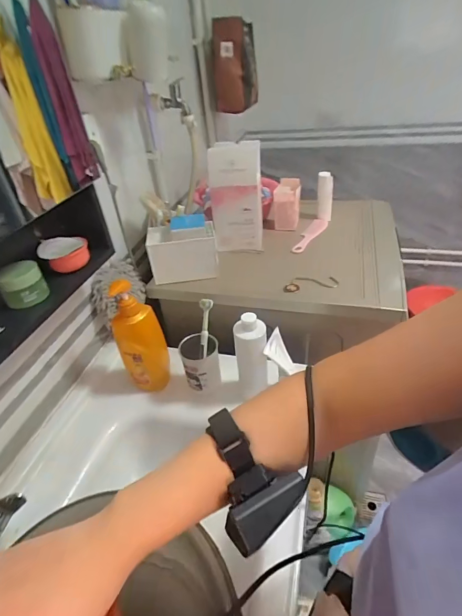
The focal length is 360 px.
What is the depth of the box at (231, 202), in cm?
92.9
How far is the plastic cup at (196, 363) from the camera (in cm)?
73.6
